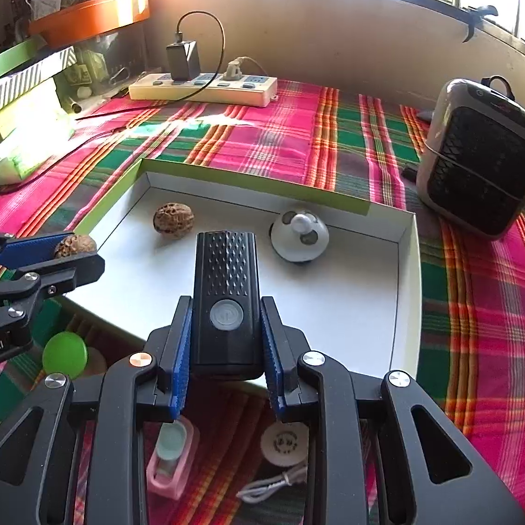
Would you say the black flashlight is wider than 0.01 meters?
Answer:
yep
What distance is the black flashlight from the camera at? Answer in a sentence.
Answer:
The depth at the black flashlight is 0.111 meters.
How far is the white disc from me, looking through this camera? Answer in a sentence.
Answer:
Looking through the camera, the white disc is about 0.113 meters away.
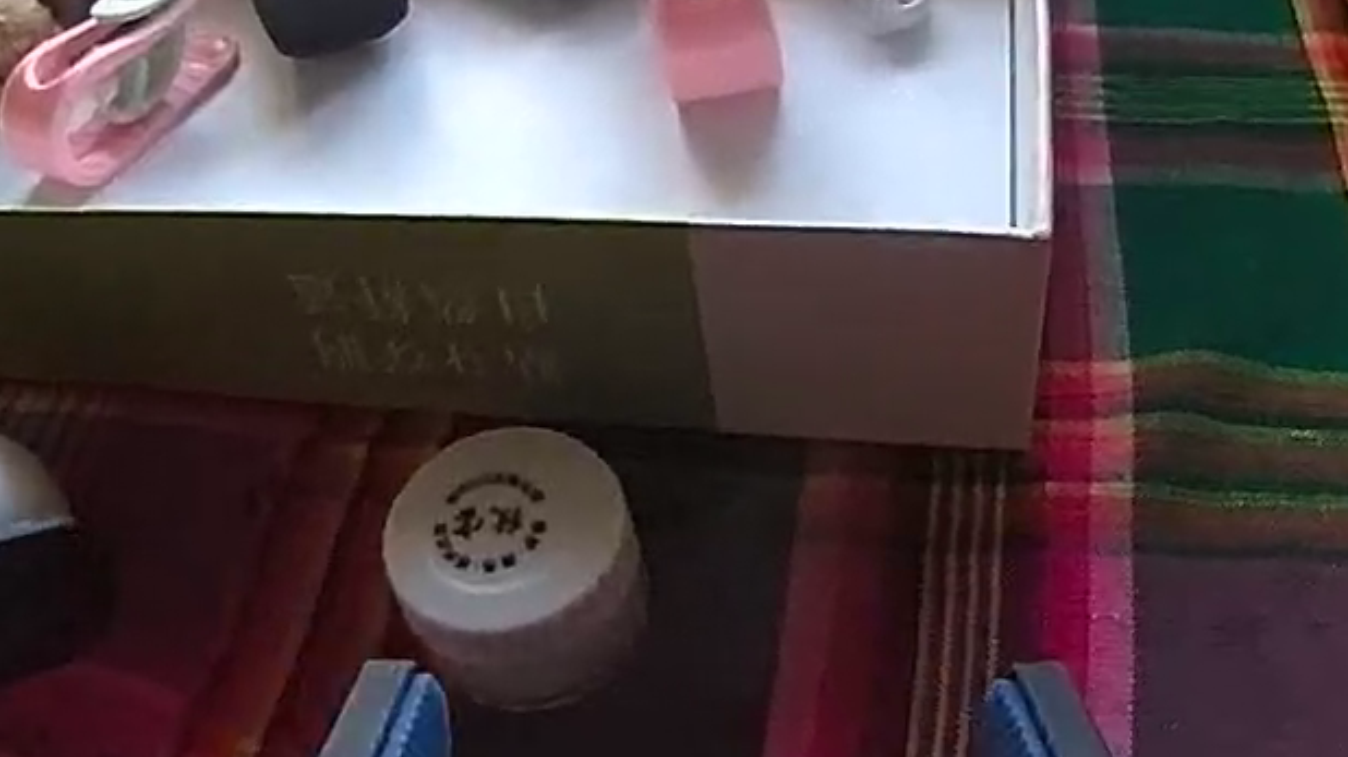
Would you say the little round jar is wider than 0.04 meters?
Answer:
nope
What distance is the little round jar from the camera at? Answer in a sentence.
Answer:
The depth at the little round jar is 0.137 meters.
